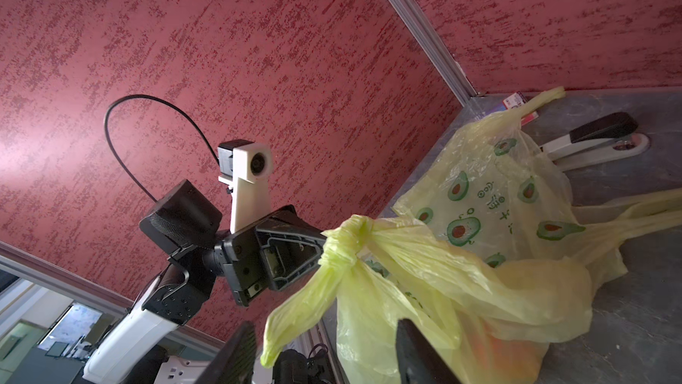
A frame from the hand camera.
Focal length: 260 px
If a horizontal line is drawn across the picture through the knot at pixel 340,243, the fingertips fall below it.
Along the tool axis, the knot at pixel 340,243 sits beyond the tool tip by 9.4 cm.
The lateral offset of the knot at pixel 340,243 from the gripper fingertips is 1.2 cm right.
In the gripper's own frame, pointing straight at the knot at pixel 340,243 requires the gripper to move down.
